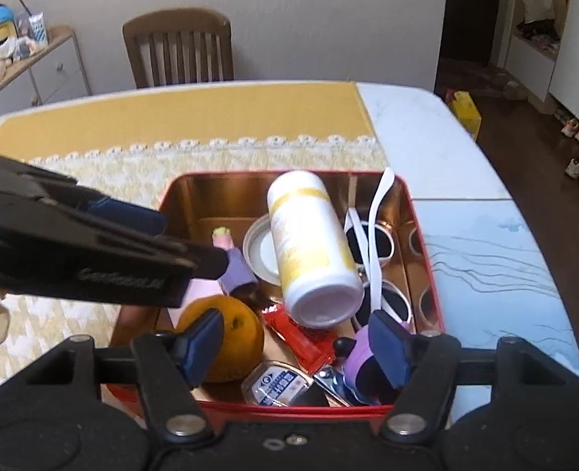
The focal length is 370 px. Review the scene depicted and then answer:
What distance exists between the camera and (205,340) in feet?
0.35

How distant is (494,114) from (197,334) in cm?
243.4

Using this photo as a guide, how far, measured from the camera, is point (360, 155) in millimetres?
402

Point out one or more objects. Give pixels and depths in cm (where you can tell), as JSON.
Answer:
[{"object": "wooden chair", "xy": [180, 48], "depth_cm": 107.4}, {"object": "red tin box", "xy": [426, 259], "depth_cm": 21.6}, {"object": "white sunglasses", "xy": [376, 229]}, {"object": "orange", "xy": [229, 341]}, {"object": "blue label", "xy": [278, 385], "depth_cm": 20.6}]

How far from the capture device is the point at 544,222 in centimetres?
134.2

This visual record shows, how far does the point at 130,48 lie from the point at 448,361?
1333 mm

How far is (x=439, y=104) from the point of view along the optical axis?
1.645 ft

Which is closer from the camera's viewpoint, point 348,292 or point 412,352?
point 412,352

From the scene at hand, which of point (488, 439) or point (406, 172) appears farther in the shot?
point (406, 172)

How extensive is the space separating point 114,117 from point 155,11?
726mm

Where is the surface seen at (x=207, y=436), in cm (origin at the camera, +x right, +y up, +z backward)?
(-1.4, -3.3, -5.4)

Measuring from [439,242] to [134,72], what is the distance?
121.7 cm

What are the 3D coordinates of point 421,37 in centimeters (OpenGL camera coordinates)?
(45.0, 67.6, -109.7)

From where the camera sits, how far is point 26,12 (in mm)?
864

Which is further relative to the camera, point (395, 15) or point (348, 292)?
point (395, 15)

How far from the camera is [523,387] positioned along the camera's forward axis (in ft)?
0.20

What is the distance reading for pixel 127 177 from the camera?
39.5cm

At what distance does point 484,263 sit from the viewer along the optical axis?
0.29 meters
